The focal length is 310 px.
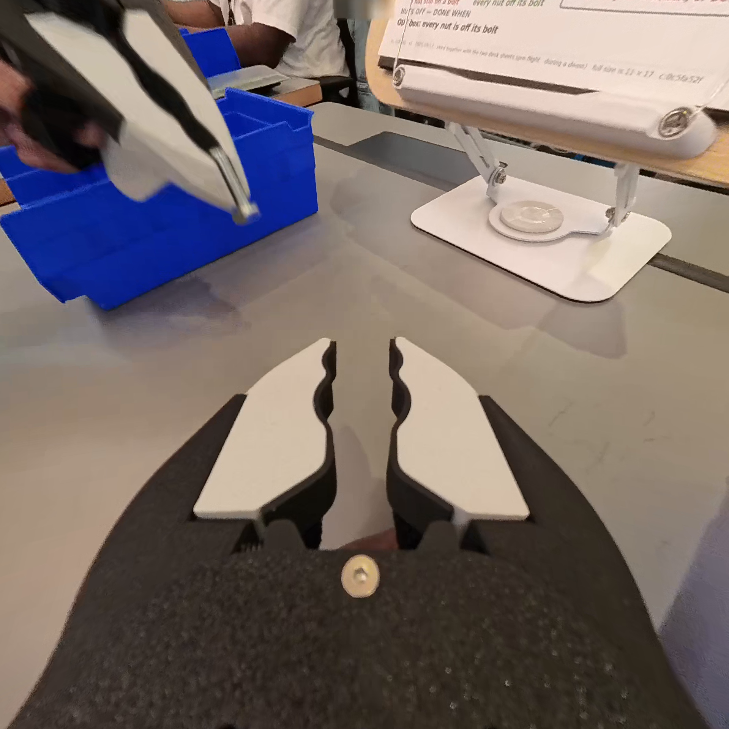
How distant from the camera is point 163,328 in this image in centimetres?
28.6

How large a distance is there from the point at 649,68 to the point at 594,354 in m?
0.163

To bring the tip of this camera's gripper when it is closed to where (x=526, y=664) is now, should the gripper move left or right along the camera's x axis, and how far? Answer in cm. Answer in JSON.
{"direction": "right", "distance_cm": 2.2}

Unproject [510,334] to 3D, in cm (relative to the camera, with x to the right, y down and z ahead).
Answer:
(11.8, -2.4, 24.7)

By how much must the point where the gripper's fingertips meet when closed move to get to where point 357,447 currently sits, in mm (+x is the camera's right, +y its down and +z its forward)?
(-4, 64, 56)

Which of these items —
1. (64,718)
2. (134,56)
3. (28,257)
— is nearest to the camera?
(64,718)

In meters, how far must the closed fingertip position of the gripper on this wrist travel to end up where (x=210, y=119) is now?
0.161

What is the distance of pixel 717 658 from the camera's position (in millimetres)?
129

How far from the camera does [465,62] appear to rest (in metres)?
0.218

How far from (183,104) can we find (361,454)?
223 mm

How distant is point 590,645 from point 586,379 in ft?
0.708

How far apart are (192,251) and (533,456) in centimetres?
36.3

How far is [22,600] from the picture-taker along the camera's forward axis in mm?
163

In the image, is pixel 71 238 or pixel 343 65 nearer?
pixel 71 238

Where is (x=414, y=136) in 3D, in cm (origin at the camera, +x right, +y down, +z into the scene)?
(8.7, -39.5, 53.1)

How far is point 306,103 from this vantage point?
73.0cm

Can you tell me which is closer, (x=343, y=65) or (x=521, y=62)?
(x=521, y=62)

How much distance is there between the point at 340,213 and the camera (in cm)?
39.0

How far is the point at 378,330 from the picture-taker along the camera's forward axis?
0.262 meters

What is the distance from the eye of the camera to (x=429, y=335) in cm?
25.4

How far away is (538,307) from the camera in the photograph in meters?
0.262

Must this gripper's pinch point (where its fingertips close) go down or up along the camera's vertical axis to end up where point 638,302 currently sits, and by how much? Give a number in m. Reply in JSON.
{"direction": "up", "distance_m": 0.042}

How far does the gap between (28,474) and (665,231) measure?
0.573 meters

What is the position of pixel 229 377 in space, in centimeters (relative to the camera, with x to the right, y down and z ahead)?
(-10.8, 1.0, 24.4)

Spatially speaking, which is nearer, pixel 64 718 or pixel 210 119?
pixel 64 718

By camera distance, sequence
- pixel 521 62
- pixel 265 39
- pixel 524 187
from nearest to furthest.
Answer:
pixel 521 62 → pixel 524 187 → pixel 265 39

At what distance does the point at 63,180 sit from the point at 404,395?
514 millimetres
